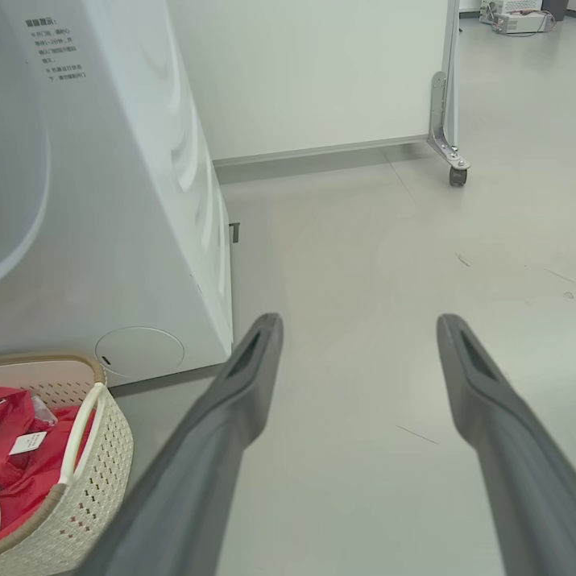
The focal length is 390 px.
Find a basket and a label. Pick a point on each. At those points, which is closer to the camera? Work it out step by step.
Basket: at (70, 528), depth ≈ 36.9 cm
Label: at (55, 47), depth ≈ 30.3 cm
Compare the depths: 30.3 < 36.9
Closer to the camera: label
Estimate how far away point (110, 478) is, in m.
0.431
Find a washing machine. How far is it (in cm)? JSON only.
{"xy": [26, 208], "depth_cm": 39.0}
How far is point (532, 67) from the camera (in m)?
1.867
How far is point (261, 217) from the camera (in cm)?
97.2
